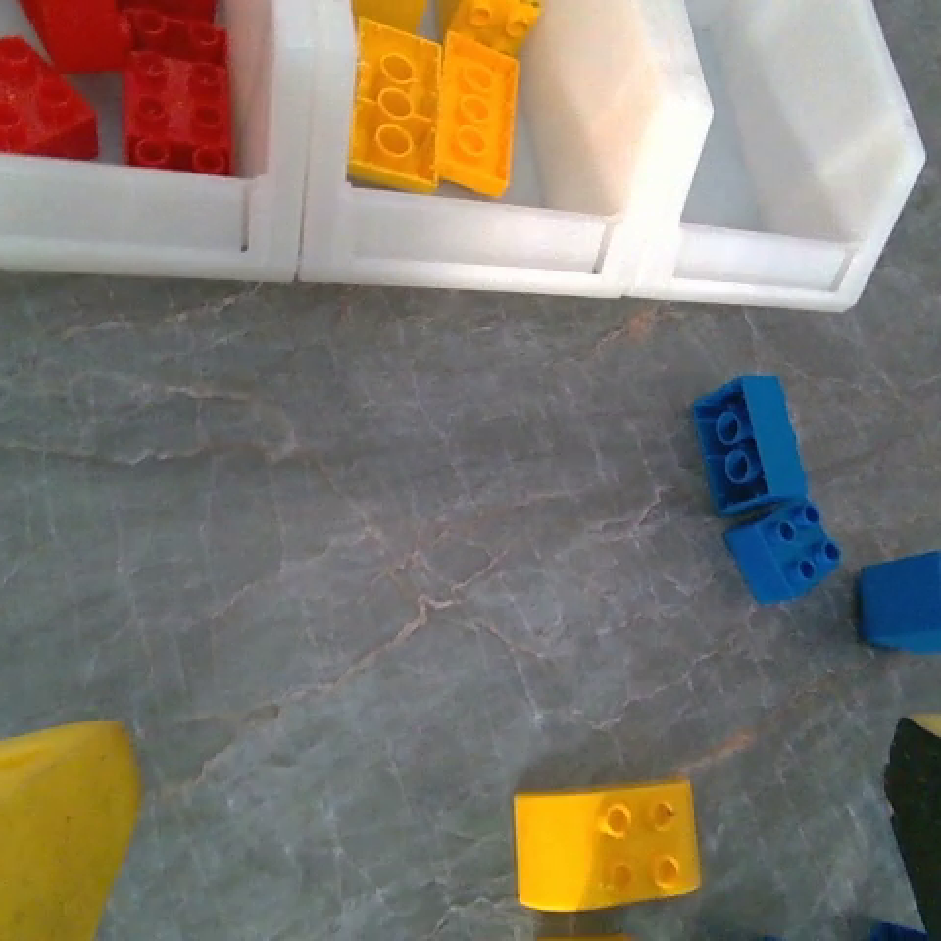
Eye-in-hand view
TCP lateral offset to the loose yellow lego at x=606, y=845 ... right: 1.2 in
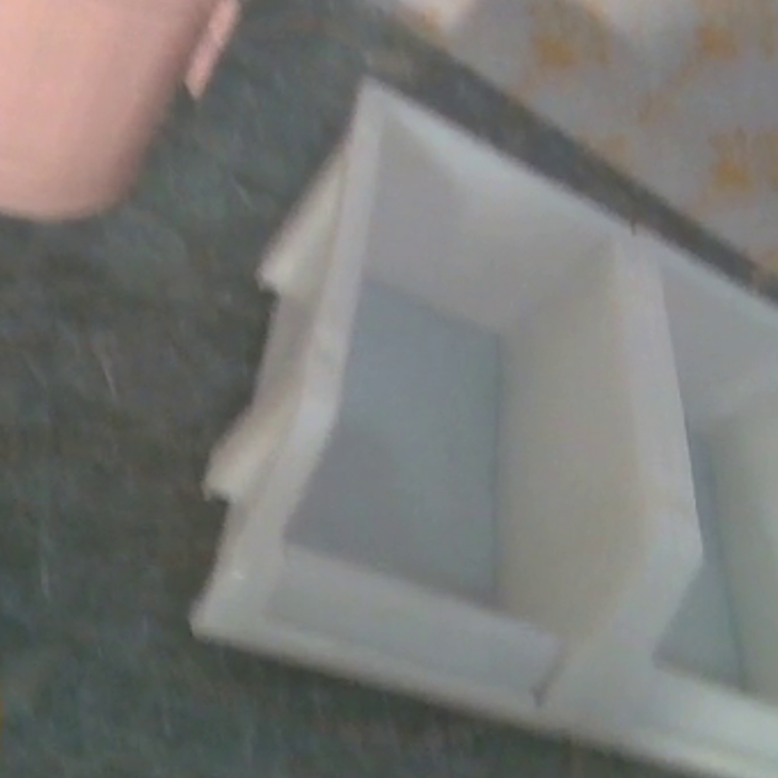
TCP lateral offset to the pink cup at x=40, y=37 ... left: 4.3 in
